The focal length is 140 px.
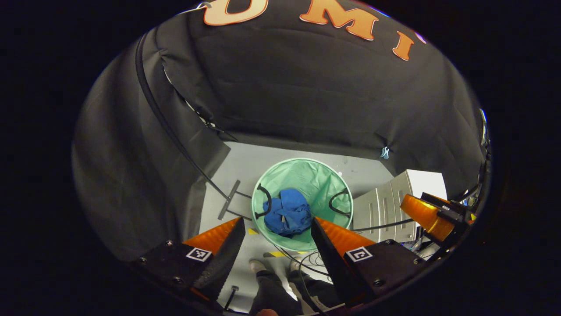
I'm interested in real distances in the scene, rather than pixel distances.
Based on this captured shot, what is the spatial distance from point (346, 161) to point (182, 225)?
4.406 ft

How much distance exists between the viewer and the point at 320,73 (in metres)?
0.547

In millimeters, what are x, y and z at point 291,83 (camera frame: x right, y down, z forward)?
(57, -436, 612)

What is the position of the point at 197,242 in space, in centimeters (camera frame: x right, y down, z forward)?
(-6.9, 7.8, 8.1)

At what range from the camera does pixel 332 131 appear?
35.29 inches

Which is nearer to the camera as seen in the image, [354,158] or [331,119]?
[331,119]

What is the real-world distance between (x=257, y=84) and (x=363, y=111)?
2.171 ft

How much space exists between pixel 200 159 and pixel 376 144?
1375mm

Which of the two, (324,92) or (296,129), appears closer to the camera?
(324,92)

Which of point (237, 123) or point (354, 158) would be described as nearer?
point (237, 123)

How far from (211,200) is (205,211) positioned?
9.4cm

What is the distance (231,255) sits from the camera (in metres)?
0.091

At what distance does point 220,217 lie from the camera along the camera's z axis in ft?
2.409

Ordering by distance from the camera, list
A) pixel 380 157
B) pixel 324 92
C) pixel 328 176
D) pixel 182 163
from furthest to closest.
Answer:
pixel 380 157 > pixel 182 163 > pixel 324 92 > pixel 328 176

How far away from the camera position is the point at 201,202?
0.777 meters

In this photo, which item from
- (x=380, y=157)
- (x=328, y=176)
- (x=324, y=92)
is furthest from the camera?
(x=380, y=157)

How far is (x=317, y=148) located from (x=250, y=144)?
0.529 metres

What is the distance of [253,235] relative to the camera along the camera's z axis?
65.2 cm

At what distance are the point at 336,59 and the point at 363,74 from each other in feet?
0.582

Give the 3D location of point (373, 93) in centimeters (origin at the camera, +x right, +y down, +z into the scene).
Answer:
(54.7, -43.7, 59.4)

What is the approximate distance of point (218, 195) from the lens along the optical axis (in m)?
0.825

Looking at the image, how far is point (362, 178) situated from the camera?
3.352 ft

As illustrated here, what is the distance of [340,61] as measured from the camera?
1.530ft
